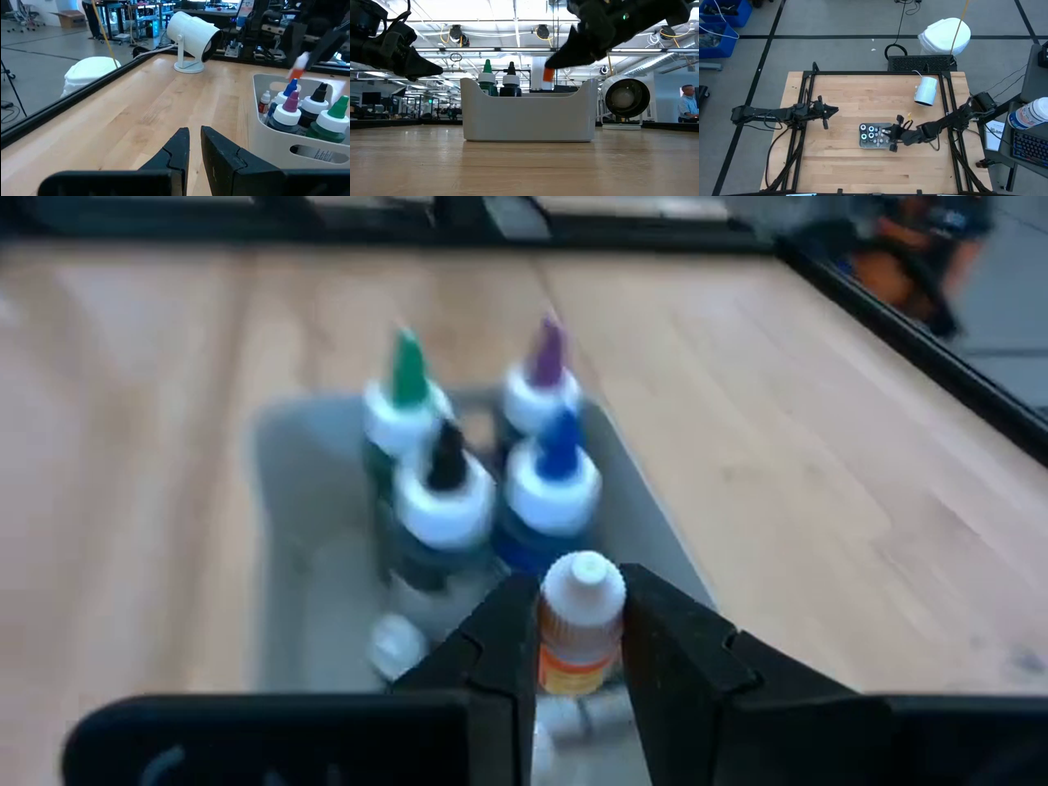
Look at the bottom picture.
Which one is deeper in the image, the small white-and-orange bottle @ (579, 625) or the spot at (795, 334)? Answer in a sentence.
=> For the spot at (795, 334) versus the small white-and-orange bottle @ (579, 625), the deeper object is the spot at (795, 334).
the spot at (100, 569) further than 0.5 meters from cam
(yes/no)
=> No.
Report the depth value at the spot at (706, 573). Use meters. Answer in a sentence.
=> Seen from the camera, the spot at (706, 573) lies at a depth of 0.269 meters.
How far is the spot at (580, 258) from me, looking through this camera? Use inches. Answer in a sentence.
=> The distance between the lens and the spot at (580, 258) is 20.5 inches.
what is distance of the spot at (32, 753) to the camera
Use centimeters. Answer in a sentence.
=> The spot at (32, 753) appears at a camera distance of 17.9 centimeters.
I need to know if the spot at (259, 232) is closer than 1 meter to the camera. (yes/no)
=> Yes.
